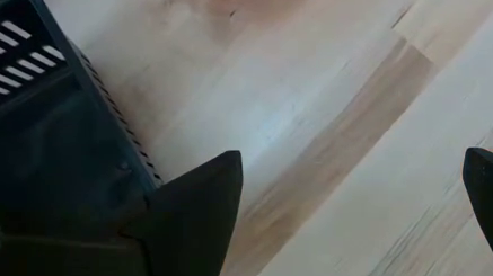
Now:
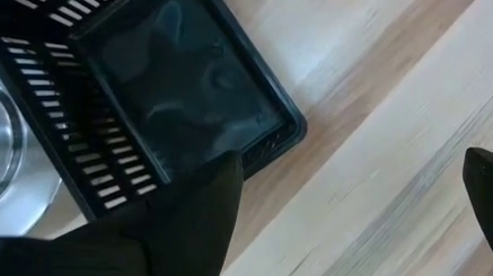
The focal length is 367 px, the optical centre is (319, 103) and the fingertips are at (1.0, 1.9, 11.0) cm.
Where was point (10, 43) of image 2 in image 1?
out of view
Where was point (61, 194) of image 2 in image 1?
out of view
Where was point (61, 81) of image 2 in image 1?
out of view
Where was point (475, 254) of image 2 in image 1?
out of view
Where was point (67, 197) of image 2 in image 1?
out of view
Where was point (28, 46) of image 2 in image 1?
out of view
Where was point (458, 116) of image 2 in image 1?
[390, 235]
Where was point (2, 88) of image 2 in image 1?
out of view
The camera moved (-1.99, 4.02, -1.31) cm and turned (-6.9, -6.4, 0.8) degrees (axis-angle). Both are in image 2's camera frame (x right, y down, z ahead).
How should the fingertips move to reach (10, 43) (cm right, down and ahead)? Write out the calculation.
In image 1: out of view, so can't triangulate
Depth ≈ 19.1 cm
Right of the camera ≈ -16.3 cm
Down from the camera ≈ -3.2 cm
Offset = (right, down, depth) - fingertips = (-16.3, -3.2, 19.1) - (1.0, 1.9, 11.0) = (-17.3, -5.1, 8.1) cm
Between the fingers? no
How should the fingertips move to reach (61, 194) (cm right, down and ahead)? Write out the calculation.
In image 1: out of view, so can't triangulate
Depth ≈ 21.4 cm
Right of the camera ≈ -15.3 cm
Down from the camera ≈ 5.4 cm
Offset = (right, down, depth) - fingertips = (-15.3, 5.4, 21.4) - (1.0, 1.9, 11.0) = (-16.3, 3.5, 10.4) cm
Between the fingers? no
